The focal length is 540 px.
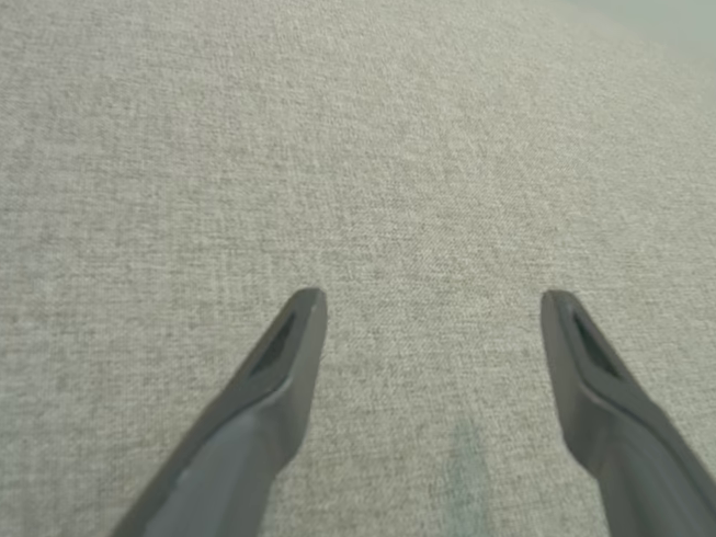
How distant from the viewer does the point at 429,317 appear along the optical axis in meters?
0.136

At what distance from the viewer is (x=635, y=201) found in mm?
194

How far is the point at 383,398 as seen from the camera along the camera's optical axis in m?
0.121

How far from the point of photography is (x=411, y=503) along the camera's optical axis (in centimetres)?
11.0

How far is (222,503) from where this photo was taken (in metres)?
0.066

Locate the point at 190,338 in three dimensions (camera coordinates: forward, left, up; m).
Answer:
(0.117, 0.035, -0.015)

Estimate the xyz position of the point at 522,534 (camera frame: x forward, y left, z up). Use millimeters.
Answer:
(113, -36, -59)

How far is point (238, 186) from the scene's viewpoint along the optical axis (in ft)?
0.470

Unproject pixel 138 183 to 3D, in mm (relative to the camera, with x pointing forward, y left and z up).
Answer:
(135, 52, 20)

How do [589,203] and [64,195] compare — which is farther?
[589,203]

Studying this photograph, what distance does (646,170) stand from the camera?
211 millimetres

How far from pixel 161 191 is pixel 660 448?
11.9 centimetres

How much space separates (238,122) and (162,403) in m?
0.085

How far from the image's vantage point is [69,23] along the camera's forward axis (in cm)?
16.4

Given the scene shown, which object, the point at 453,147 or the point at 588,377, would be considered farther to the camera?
the point at 453,147

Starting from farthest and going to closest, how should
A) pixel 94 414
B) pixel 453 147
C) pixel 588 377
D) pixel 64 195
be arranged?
pixel 453 147 → pixel 64 195 → pixel 94 414 → pixel 588 377

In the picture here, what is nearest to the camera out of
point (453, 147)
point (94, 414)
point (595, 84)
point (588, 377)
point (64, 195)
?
point (588, 377)

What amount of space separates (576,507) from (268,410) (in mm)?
84

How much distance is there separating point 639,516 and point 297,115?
0.140 metres

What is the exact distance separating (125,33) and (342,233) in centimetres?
9.3

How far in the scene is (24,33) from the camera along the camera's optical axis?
15.6cm

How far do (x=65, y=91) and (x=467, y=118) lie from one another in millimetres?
125

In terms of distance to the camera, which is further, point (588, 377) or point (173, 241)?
point (173, 241)
